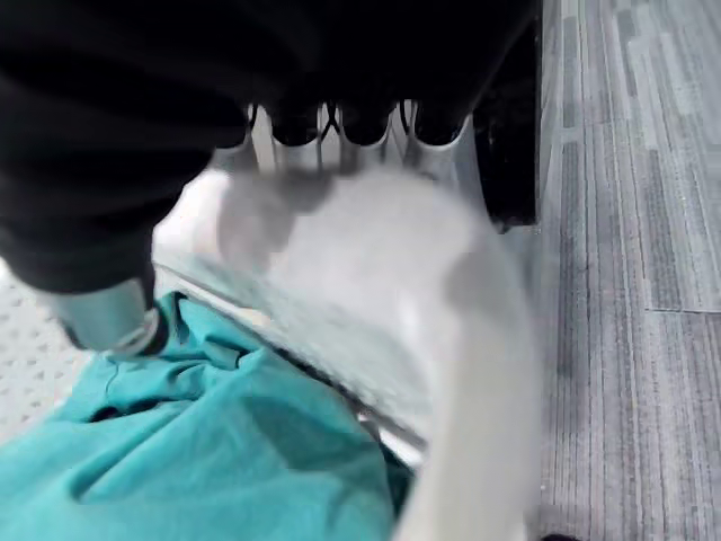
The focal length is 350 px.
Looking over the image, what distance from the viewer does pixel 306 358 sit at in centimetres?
17.8

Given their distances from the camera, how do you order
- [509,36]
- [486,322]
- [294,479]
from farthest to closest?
[294,479] → [486,322] → [509,36]

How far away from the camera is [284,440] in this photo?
151 mm

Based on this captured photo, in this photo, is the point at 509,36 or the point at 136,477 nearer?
the point at 509,36

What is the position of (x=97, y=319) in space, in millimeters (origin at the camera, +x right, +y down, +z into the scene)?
(-61, 7, 85)

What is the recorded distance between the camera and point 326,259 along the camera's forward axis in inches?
4.77

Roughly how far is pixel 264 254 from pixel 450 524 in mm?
100

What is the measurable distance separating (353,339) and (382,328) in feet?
0.072

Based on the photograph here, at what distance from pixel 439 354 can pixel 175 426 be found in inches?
4.61

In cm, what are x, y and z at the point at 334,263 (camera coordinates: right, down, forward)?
(-0.6, -0.9, 12.0)

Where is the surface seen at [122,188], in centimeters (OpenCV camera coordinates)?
(-4.0, -1.8, 6.2)

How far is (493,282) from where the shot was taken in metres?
0.107

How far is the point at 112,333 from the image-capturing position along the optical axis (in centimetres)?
9.1

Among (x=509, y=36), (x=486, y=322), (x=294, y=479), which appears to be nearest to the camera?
(x=509, y=36)

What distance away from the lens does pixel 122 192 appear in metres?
0.062

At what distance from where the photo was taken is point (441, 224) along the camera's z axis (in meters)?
0.112

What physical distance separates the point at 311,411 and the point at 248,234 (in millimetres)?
83

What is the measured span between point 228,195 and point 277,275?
3.7 cm

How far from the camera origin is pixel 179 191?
0.237 ft

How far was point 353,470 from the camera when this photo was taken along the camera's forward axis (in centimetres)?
15.6

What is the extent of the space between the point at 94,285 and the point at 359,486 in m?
0.129

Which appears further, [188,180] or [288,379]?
[288,379]

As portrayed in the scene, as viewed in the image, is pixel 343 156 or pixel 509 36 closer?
pixel 509 36
